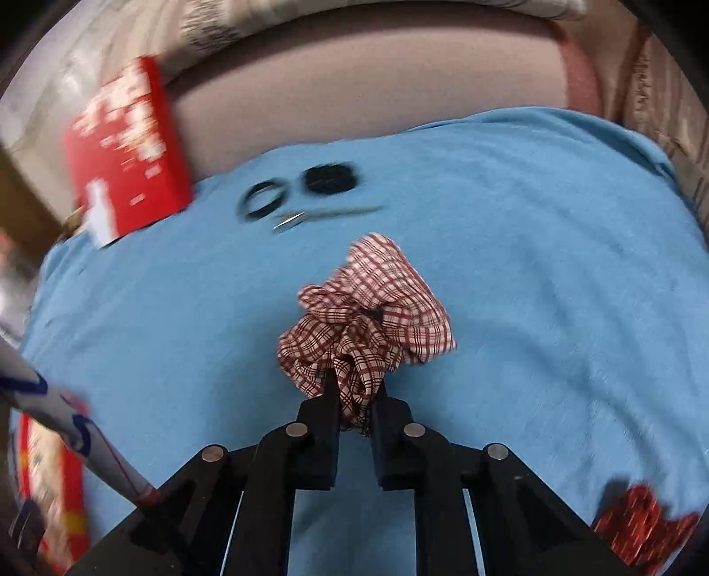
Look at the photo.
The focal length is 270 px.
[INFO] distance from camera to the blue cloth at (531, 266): 14.0 cm
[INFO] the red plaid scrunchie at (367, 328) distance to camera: 11.2 cm
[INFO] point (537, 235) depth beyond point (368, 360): 5.0 cm
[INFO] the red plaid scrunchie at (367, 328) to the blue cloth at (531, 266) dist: 11.4 cm
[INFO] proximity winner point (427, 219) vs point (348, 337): point (348, 337)
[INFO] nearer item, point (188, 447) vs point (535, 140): point (188, 447)
